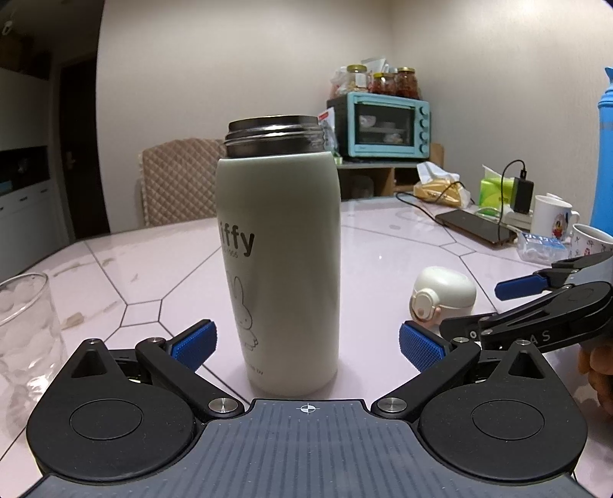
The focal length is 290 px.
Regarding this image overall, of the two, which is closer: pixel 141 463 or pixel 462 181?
pixel 141 463

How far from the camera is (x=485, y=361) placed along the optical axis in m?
0.08

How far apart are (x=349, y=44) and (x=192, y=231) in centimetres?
137.2

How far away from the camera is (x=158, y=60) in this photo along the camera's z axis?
1.00 metres

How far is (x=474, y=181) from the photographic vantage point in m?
1.07

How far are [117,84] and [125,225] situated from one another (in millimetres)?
717

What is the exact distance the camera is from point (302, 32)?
115.4 cm

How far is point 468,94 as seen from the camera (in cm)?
97.0

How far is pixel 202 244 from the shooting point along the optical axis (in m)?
0.46

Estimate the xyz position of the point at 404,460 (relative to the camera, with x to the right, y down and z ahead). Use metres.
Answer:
(0.019, 0.041, 0.043)

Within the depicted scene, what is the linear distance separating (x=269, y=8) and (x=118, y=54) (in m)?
0.79

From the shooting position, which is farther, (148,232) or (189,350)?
(148,232)

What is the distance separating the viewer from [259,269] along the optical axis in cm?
13.8

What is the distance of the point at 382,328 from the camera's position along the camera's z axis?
0.25m

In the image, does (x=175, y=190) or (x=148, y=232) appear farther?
(x=175, y=190)

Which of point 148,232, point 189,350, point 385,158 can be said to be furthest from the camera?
point 385,158

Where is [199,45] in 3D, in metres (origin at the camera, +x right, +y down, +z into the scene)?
(-0.524, -0.992, 1.036)

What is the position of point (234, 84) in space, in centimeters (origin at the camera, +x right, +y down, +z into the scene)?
(-35.3, -79.8, 116.7)

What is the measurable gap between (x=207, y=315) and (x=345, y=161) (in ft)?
3.49

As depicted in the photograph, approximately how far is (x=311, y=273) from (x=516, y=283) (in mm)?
204

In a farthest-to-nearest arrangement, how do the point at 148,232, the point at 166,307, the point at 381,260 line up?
1. the point at 148,232
2. the point at 381,260
3. the point at 166,307

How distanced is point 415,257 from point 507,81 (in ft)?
3.26

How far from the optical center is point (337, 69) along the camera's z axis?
50.58 inches
